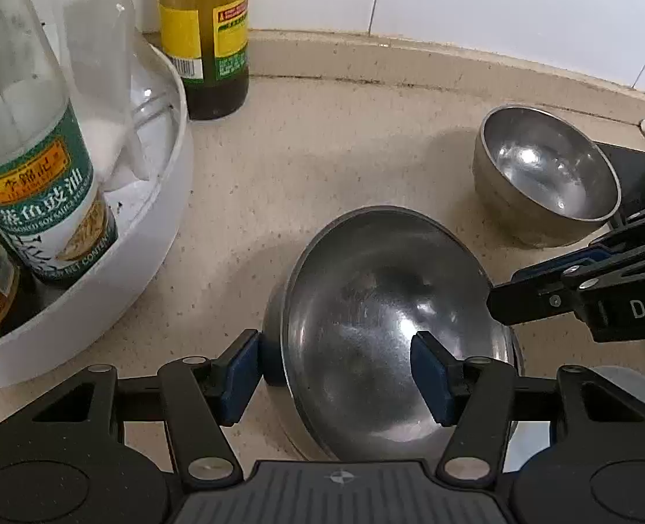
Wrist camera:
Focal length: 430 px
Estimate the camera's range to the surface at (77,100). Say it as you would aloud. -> Twenty-one centimetres.
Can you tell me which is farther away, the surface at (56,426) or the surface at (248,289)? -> The surface at (248,289).
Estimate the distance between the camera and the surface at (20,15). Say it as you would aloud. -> Eleven centimetres.
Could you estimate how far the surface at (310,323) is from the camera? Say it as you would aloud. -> Fifteen centimetres.
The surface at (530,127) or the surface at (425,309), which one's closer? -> The surface at (425,309).
